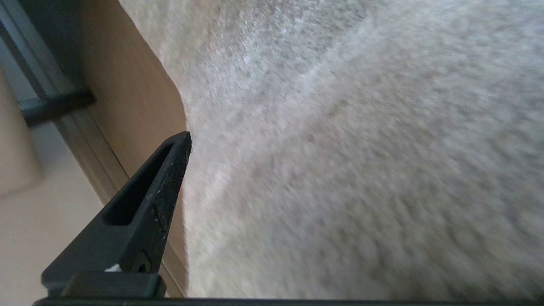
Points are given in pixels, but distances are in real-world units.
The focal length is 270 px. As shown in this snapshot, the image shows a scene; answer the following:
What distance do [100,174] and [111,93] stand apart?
0.669 ft

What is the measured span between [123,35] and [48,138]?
0.370m

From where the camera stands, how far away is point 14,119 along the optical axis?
15.43 inches

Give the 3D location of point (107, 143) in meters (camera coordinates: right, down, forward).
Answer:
(-0.391, -0.030, 0.645)

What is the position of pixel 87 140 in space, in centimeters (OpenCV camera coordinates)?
(-43.1, -3.7, 63.3)

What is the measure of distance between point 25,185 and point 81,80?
246 mm

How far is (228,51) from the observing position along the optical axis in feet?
0.804

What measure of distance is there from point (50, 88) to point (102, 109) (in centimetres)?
15.8

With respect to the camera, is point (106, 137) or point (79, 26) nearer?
point (79, 26)

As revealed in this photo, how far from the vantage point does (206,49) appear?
10.47 inches

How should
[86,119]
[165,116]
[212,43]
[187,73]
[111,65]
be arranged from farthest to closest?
1. [86,119]
2. [111,65]
3. [165,116]
4. [187,73]
5. [212,43]

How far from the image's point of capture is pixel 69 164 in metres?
0.603

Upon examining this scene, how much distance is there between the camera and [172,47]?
0.302 metres

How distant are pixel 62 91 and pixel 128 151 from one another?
22.3 cm

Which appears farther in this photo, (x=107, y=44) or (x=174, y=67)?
(x=107, y=44)

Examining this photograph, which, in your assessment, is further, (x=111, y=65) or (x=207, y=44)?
(x=111, y=65)

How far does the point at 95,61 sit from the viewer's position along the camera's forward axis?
1.692ft

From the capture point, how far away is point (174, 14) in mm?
283

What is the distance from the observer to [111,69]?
48.2cm

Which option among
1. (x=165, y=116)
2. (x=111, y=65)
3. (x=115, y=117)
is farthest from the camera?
(x=115, y=117)

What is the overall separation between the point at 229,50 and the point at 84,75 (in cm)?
50.8

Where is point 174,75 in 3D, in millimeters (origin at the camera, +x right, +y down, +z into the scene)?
(-113, -93, 315)

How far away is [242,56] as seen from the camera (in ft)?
0.769
